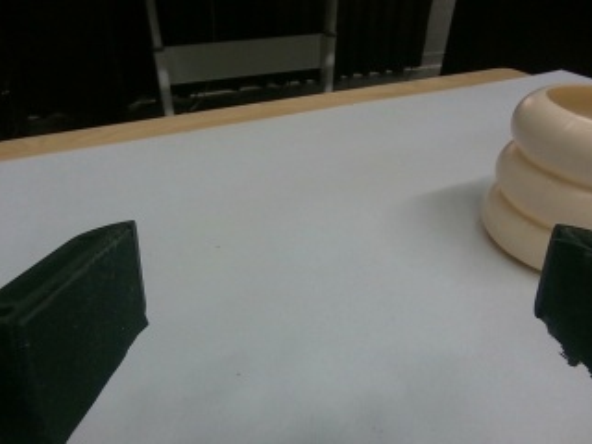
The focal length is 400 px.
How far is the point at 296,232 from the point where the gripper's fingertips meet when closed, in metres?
0.178

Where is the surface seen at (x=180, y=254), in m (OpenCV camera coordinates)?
(-0.078, 0.022, 0.271)

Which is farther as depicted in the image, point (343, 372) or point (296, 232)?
point (296, 232)

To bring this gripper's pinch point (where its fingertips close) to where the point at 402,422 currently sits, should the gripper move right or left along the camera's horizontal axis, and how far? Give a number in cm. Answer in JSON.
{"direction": "right", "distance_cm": 3.7}

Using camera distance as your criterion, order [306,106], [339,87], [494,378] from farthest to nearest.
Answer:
1. [339,87]
2. [306,106]
3. [494,378]

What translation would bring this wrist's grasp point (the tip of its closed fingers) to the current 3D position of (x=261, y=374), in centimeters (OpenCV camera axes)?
(-2.8, 6.8, 8.6)

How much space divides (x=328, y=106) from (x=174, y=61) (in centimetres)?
136.0

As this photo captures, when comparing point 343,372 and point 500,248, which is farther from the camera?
point 500,248

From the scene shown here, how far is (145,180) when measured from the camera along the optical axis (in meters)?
0.345

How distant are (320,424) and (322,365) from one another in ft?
0.100

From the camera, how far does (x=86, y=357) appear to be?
0.230ft

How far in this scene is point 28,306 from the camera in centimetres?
5.9

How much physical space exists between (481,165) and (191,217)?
268 mm

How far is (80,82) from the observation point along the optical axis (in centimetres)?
162.7

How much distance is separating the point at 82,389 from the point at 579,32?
4.072 feet

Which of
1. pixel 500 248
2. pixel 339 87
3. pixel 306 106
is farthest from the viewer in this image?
pixel 339 87

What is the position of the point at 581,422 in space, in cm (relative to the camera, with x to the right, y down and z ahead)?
(13.1, 9.2, 18.0)

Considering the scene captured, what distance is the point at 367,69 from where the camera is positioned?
8.141 feet

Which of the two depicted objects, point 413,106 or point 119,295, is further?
point 413,106

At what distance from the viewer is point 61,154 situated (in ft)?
1.252

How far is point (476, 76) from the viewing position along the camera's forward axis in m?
0.660

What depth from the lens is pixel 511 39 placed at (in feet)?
3.760

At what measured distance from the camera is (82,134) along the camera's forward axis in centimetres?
46.0

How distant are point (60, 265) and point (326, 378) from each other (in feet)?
0.512

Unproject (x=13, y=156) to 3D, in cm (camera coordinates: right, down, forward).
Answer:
(-29.3, -6.8, 41.8)

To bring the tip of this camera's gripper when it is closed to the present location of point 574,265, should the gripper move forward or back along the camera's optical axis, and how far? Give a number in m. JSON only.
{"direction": "back", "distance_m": 0.037}

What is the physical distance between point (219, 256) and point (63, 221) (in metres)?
0.127
